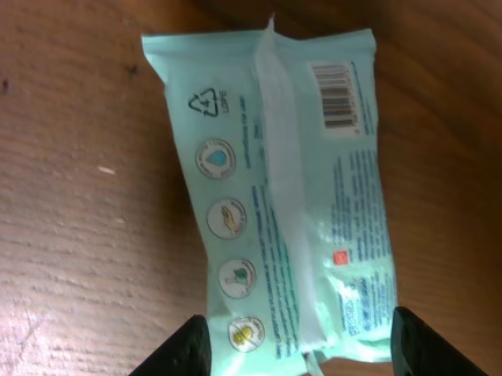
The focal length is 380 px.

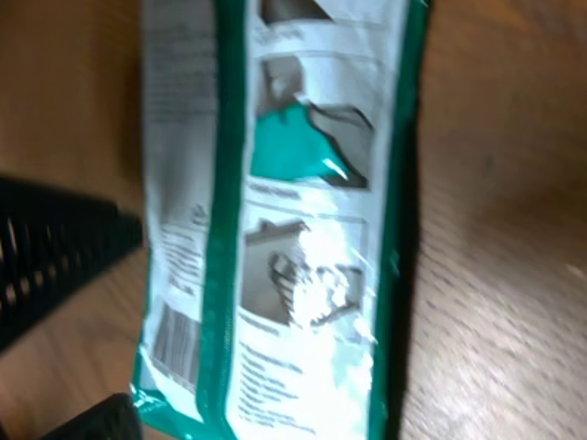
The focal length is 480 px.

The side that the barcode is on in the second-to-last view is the right.
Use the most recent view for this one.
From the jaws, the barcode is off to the left as seen in the photo.
